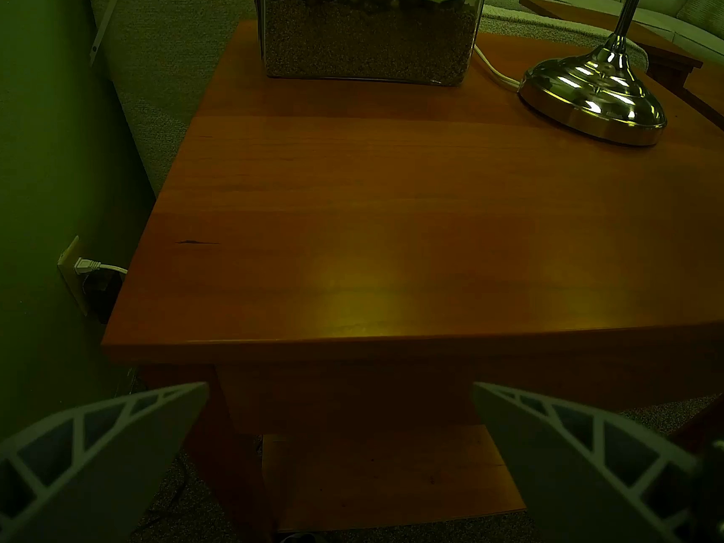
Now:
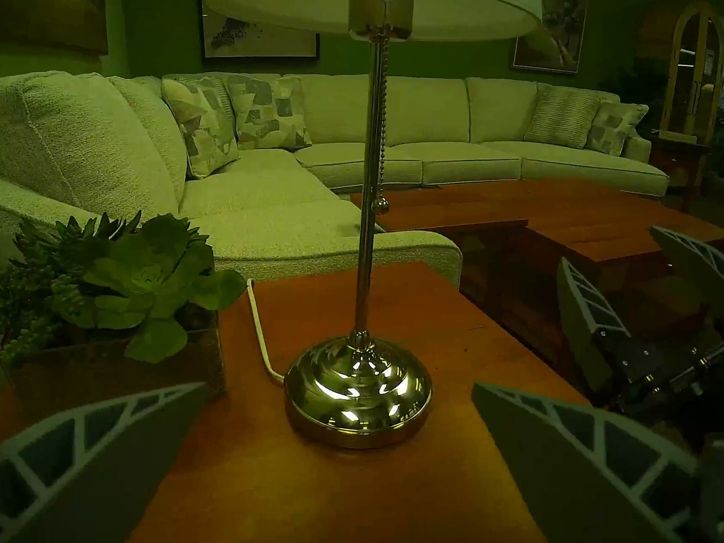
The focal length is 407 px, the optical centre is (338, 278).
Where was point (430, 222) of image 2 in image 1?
hidden
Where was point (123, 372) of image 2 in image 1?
[379, 26]
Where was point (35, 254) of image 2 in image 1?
out of view
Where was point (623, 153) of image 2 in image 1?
out of view
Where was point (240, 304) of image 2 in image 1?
hidden
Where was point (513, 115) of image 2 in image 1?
out of view
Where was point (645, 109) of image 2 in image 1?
out of view
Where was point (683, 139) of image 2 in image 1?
out of view
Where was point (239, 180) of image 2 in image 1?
out of view
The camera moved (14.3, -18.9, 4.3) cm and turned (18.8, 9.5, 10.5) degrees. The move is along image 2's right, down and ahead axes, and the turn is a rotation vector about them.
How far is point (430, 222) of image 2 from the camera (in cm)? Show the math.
Match in image 1: hidden, so can't triangulate
Estimated depth ≈ 91.9 cm
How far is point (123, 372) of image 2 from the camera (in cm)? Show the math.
Match in image 1: (379, 26)
Lens distortion: too large to triangulate
Estimated depth ≈ 36.5 cm
